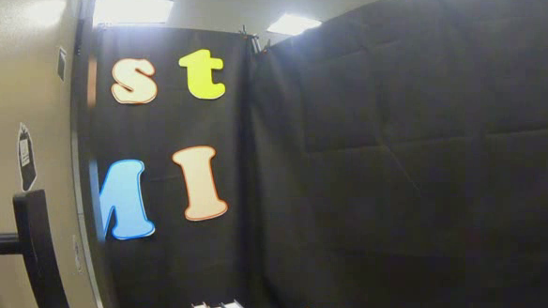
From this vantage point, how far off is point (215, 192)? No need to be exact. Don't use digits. one hundred twenty-three centimetres
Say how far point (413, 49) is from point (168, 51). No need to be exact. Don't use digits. one hundred four centimetres
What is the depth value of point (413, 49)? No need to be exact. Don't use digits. eighty-four centimetres
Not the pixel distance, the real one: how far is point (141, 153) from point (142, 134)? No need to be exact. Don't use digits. nine centimetres
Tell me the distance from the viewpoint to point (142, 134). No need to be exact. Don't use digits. one hundred sixteen centimetres
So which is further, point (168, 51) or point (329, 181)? point (168, 51)
